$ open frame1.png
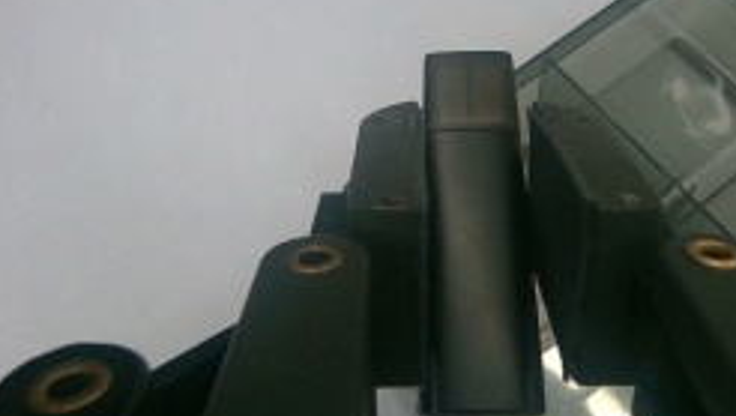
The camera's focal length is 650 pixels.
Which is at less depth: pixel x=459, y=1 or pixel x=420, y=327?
pixel x=420, y=327
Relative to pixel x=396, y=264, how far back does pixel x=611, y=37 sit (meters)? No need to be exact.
0.09
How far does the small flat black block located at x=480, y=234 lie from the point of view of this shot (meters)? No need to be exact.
0.10
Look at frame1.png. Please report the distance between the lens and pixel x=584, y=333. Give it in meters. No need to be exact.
0.08
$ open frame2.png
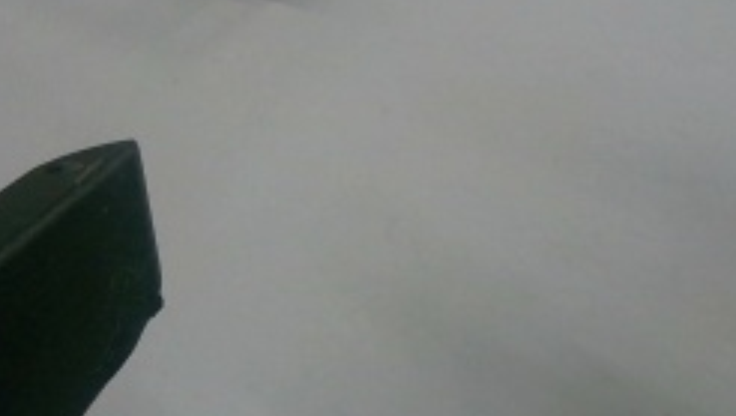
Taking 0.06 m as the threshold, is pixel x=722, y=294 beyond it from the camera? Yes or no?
yes
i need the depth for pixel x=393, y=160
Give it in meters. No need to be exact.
0.18
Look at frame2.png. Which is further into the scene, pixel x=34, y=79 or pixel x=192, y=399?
pixel x=34, y=79
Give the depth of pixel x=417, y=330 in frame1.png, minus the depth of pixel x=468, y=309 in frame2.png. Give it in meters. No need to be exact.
-0.06
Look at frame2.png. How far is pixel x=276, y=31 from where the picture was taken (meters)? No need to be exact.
0.24
